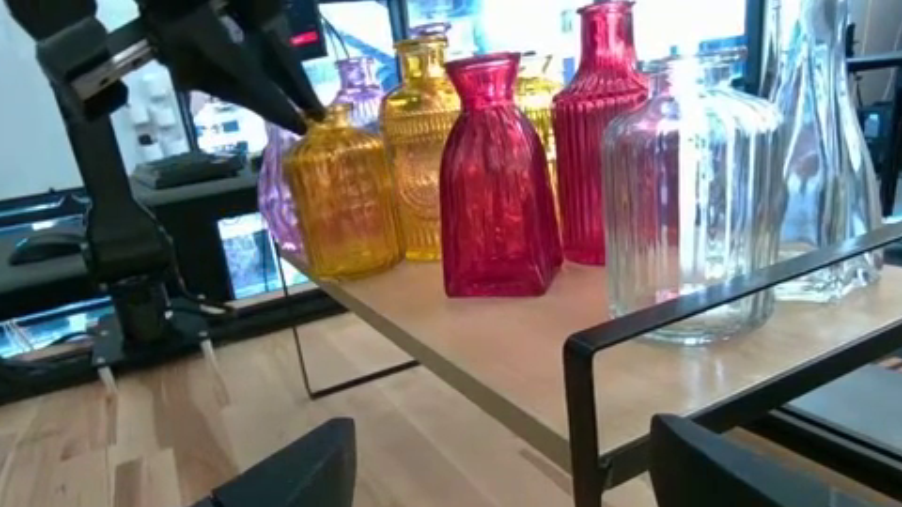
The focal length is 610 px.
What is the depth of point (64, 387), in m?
0.66
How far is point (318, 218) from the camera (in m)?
0.35
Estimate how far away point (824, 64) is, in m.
0.22
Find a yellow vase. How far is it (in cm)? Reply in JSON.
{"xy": [337, 175], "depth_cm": 34.4}
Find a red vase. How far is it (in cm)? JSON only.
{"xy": [500, 243], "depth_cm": 29.3}
